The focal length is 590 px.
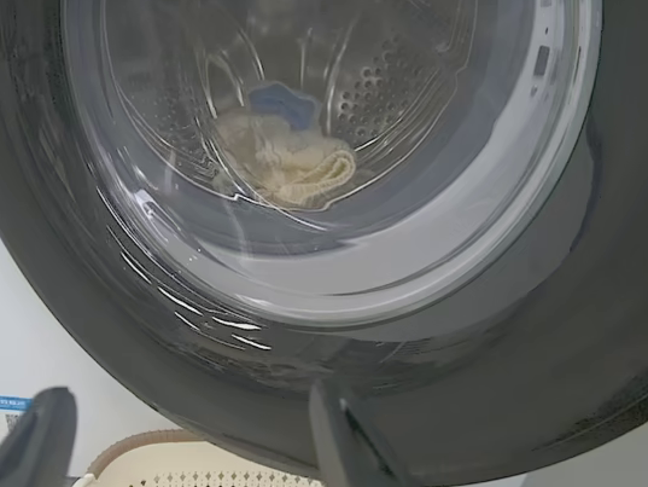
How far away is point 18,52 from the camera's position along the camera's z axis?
0.369 metres

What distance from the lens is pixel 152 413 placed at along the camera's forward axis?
1.763ft

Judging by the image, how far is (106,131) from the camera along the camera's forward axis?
0.418 m

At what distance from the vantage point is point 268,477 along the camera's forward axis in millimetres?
540

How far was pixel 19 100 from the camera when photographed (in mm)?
378

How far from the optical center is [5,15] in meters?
0.355

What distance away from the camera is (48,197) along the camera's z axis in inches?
15.99

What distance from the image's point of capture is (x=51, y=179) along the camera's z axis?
0.404 meters
